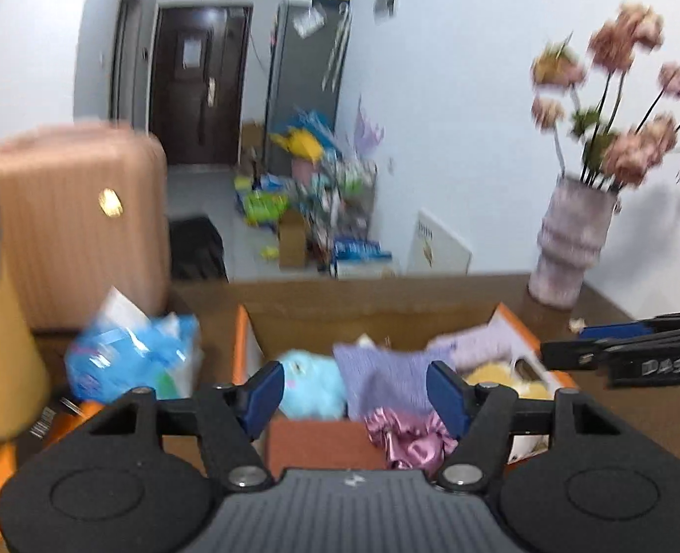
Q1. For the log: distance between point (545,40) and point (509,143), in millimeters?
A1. Approximately 367 mm.

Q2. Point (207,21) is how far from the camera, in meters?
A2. Approximately 3.442 m.

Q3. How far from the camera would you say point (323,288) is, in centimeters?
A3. Approximately 59.6 cm.

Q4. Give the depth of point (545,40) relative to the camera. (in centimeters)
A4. Approximately 78.7 cm.

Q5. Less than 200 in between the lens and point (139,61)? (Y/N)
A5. Y.

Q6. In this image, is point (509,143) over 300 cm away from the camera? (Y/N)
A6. N.

